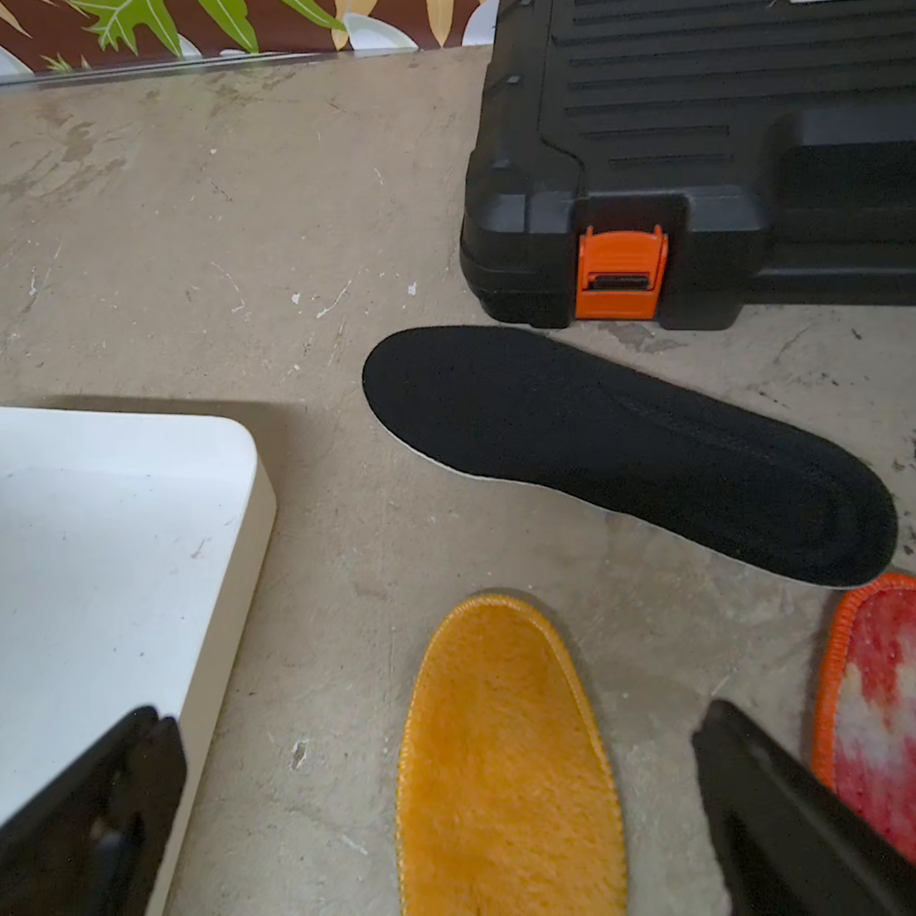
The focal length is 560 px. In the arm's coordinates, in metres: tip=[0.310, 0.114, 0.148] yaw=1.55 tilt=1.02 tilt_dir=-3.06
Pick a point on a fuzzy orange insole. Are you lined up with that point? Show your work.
Fuzzy orange insole: at (510, 824)
Spot straight below the gripper: (487, 761)
Error right in the picture ≈ 0.007 m
Error up in the picture ≈ -0.019 m
Picture right, in the arm's axes = (cos(yaw), sin(yaw)) = (cos(1.55), sin(1.55)) = (0.021, 1.000)
Picture up, in the arm's axes = (-sin(yaw), cos(yaw)) = (-1.000, 0.021)
Move = error right × picture right + error up × picture up = 0.007 × (0.021, 1.000) + (-0.019) × (-1.000, 0.021) = (0.019, 0.007) m
New position = tip + move = (0.310, 0.114) + (0.019, 0.007) = (0.329, 0.121) m
Length of the move = √(0.019² + 0.007²) = 0.02025 m
Lined up (within 0.02 m)? 0.02025 ≥ 0.02, so no
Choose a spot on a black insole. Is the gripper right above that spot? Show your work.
Black insole: at (510, 406)
Spot straight below the gripper: (487, 761)
Error right in the picture ≈ 0.017 m
Error up in the picture ≈ 0.140 m
Picture right, in the arm's axes = (cos(yaw), sin(yaw)) = (cos(1.55), sin(1.55)) = (0.021, 1.000)
Picture up, in the arm's axes = (-sin(yaw), cos(yaw)) = (-1.000, 0.021)
Move = error right × picture right + error up × picture up = 0.017 × (0.021, 1.000) + 0.140 × (-1.000, 0.021) = (-0.140, 0.020) m
New position = tip + move = (0.310, 0.114) + (-0.140, 0.020) = (0.170, 0.134) m
Length of the move = √((-0.140)² + 0.020²) = 0.141 m
Lined up (within 0.02 m)? 0.141 ≥ 0.02, so no
